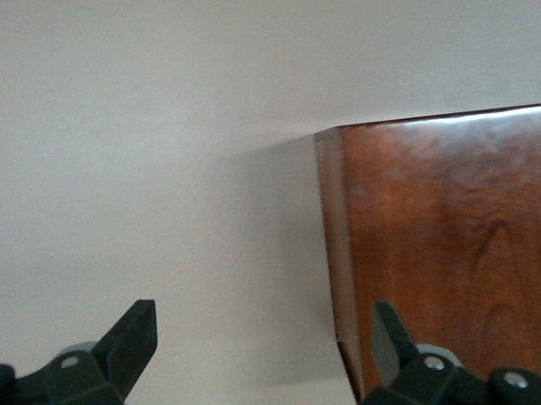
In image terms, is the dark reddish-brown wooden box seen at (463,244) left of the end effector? no
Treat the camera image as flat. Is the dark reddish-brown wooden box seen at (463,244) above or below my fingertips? above
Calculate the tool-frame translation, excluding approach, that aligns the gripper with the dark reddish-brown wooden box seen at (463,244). 19.2 centimetres right; 2.1 centimetres down
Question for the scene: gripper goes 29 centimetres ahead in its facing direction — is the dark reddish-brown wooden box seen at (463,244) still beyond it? no
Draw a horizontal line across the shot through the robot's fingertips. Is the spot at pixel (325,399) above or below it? below
